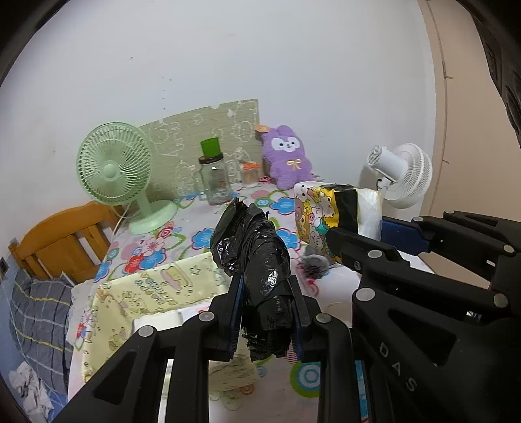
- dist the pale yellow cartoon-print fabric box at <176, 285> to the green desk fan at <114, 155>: 330 mm.
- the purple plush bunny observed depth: 573 mm.
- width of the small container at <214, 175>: 72 mm.
